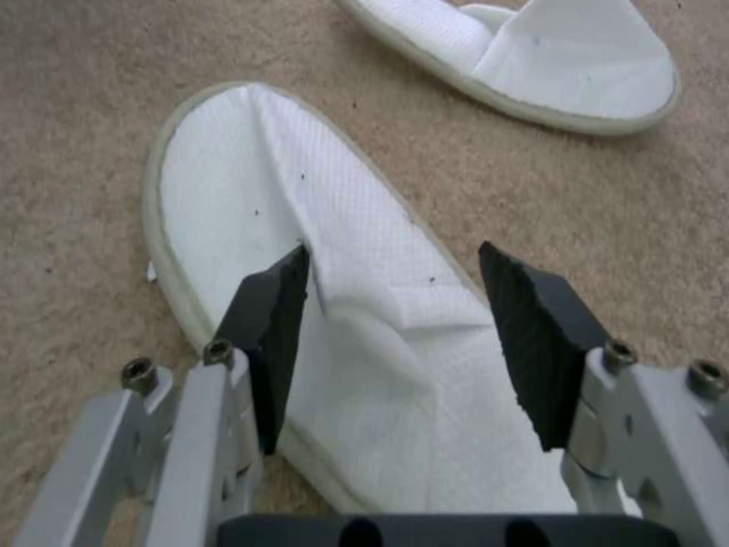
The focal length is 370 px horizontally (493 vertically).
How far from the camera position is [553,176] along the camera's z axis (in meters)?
0.212

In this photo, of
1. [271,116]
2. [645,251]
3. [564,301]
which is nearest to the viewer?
[564,301]

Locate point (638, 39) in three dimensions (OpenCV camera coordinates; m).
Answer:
(0.187, -0.120, 0.250)

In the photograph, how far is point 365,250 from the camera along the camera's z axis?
146 millimetres

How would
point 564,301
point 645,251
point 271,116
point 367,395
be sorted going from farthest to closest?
point 645,251, point 271,116, point 367,395, point 564,301

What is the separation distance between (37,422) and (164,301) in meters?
0.046

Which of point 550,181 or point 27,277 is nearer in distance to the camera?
point 27,277

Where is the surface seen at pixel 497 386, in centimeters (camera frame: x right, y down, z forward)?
(4.8, 3.1, 13.3)

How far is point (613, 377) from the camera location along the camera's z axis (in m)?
0.073

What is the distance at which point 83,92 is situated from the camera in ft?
0.597

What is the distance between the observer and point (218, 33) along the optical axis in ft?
0.736

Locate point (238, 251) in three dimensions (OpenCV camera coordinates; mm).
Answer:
(-51, -6, 145)

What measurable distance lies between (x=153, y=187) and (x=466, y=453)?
0.144m

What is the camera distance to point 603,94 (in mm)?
240

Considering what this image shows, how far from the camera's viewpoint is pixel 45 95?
177 millimetres

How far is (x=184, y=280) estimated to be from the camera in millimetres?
138

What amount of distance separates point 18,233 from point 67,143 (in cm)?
4.1

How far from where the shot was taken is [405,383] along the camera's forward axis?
123mm

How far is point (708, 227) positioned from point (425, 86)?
177mm

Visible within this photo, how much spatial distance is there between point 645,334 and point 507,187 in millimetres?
84

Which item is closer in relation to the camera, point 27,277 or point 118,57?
point 27,277

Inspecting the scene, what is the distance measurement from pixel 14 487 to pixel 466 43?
0.264 meters

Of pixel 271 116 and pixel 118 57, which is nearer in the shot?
pixel 271 116
